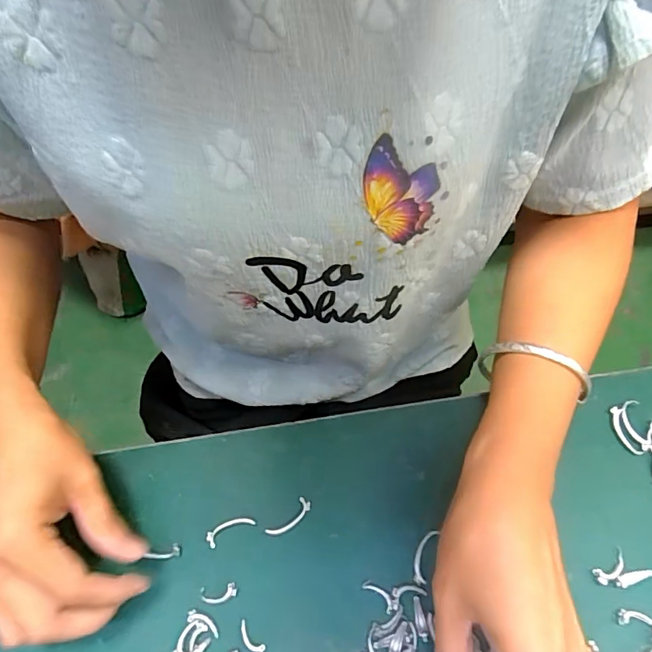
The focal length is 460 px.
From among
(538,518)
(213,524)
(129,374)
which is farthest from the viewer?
(129,374)

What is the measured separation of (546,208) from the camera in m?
0.303

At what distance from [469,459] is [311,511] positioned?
0.109 m

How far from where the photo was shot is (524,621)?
18.8 cm

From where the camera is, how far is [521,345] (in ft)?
0.874

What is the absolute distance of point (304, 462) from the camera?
298 millimetres

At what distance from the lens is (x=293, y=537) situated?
10.98 inches

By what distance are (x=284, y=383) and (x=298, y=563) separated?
0.160m

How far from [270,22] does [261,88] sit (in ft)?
0.080

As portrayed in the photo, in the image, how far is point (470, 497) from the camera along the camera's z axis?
0.220 meters

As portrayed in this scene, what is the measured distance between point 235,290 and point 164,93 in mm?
106

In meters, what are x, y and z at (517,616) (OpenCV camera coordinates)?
(0.080, 0.121, 0.189)

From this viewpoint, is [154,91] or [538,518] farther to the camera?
[538,518]

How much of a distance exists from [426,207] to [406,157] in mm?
30

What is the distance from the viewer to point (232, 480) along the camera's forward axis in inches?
11.70

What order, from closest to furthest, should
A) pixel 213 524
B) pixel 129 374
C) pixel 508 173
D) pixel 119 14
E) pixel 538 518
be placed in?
pixel 119 14 → pixel 538 518 → pixel 508 173 → pixel 213 524 → pixel 129 374

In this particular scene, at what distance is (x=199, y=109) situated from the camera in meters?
0.194

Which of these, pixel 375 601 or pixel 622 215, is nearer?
pixel 375 601

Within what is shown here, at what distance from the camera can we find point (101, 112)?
0.635 ft

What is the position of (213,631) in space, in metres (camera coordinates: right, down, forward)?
(-0.063, 0.172, 0.256)

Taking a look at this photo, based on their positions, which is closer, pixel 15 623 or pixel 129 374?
pixel 15 623

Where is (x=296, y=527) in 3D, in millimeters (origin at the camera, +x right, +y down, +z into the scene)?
(-18, 125, 282)

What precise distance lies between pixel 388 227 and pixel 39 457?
217mm
